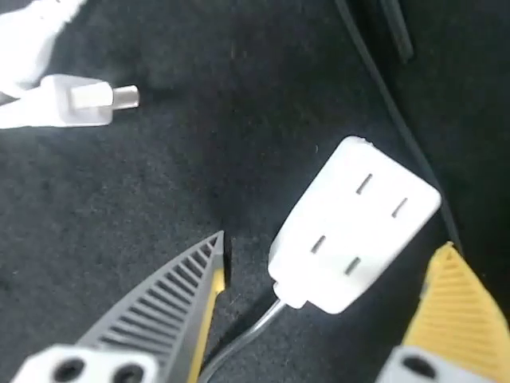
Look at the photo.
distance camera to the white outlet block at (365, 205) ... 10.4 centimeters
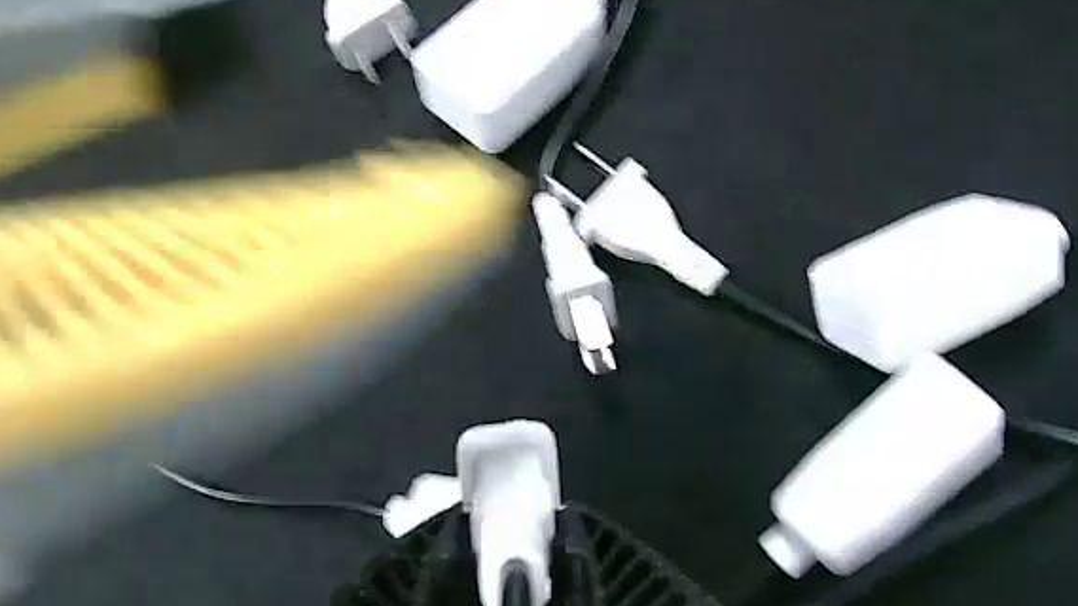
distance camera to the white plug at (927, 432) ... 18.1 centimeters
